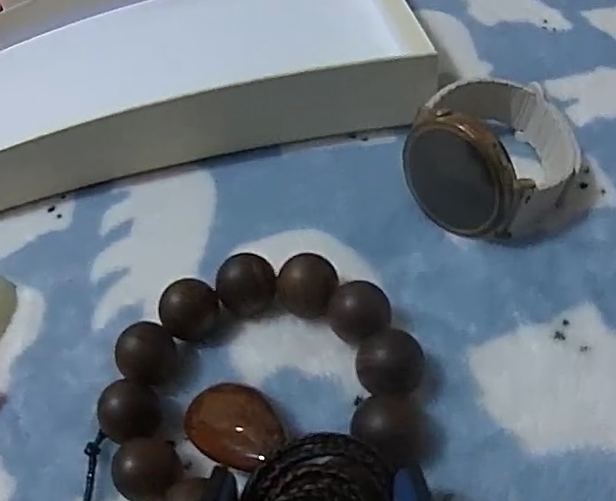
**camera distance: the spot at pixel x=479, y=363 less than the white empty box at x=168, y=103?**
yes

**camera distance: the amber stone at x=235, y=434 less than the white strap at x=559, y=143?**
yes

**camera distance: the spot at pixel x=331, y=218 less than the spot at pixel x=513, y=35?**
yes

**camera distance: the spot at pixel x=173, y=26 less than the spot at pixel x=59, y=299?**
no

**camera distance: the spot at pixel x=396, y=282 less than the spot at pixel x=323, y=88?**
yes

